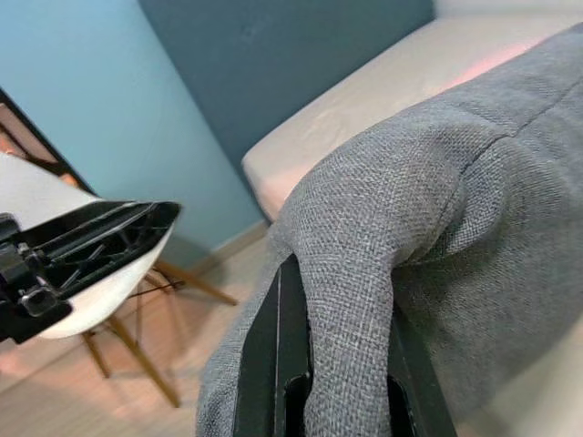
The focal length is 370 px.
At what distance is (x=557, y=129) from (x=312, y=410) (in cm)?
12.0

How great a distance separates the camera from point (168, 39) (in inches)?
35.36

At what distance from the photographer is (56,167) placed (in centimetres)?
100.8

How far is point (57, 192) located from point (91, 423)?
0.646 metres

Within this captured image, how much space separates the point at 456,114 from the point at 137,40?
1.032 metres

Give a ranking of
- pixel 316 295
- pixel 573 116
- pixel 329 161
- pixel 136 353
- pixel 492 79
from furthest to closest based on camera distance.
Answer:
1. pixel 136 353
2. pixel 492 79
3. pixel 573 116
4. pixel 329 161
5. pixel 316 295

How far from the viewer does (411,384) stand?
6.4 cm

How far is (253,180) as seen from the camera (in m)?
0.949

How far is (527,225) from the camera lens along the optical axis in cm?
10.9

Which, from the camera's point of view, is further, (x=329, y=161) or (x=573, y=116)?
(x=573, y=116)

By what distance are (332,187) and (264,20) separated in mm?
980

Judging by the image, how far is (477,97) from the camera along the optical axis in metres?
0.133

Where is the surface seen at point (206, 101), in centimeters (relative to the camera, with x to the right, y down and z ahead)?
(-22.9, -30.5, 98.0)

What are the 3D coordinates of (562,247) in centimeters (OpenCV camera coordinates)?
(8.6, 1.0, 11.7)

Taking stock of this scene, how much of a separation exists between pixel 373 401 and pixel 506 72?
16.0 centimetres

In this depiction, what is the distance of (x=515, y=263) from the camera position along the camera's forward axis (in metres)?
0.111

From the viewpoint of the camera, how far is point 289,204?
0.105 meters

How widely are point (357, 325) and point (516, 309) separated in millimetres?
75

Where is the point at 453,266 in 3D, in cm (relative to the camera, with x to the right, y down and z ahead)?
(4.5, 1.4, 10.2)

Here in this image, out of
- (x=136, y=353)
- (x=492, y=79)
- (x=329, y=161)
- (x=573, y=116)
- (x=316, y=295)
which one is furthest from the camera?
(x=136, y=353)

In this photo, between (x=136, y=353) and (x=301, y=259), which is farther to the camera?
(x=136, y=353)

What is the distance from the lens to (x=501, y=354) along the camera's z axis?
0.118 metres

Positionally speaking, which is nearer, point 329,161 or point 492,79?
point 329,161
